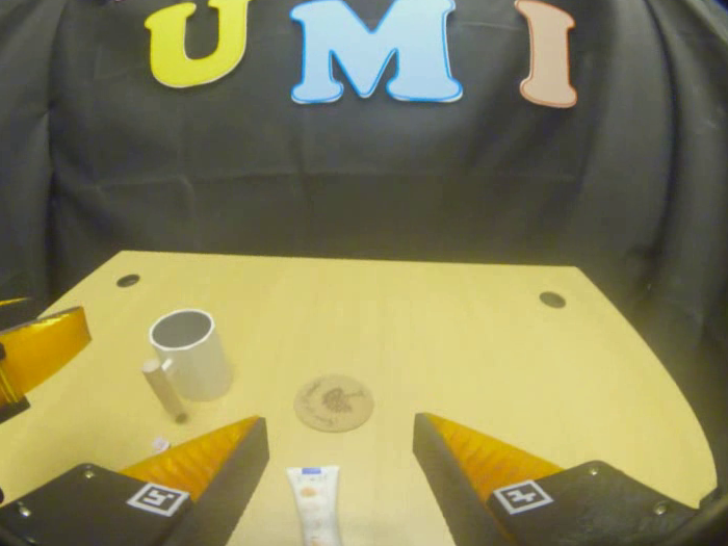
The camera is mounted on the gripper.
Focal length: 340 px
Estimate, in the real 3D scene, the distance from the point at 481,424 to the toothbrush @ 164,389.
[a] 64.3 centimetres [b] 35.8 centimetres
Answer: [b]
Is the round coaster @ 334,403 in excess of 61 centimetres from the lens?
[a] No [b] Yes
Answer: [a]
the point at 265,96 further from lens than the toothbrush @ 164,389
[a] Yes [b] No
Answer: [a]
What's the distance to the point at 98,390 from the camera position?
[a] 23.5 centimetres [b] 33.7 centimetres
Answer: [b]
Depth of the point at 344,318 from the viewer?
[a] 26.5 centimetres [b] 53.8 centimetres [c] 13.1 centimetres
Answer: [b]
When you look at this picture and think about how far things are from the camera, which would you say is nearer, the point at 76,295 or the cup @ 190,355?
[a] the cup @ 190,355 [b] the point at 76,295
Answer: [a]
